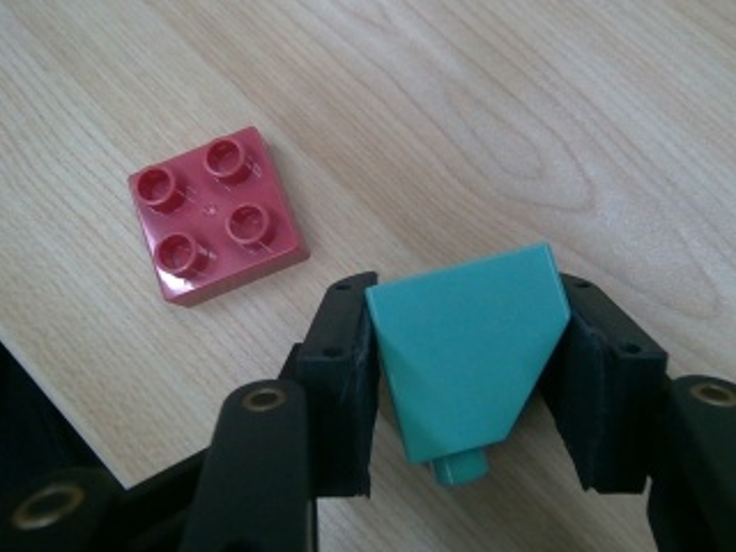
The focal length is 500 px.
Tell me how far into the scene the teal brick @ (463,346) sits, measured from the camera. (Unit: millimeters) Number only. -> 78
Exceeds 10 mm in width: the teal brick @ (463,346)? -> yep
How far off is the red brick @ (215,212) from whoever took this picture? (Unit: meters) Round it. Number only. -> 0.11
